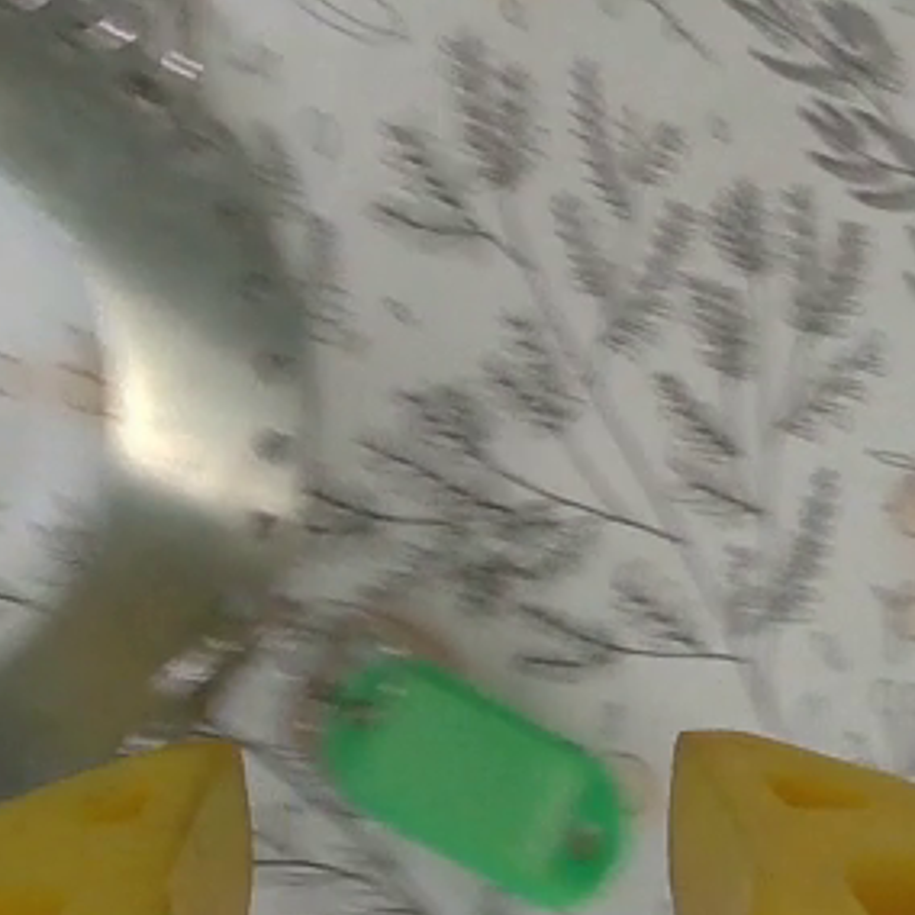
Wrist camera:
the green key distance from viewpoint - 17 cm
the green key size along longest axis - 5 cm
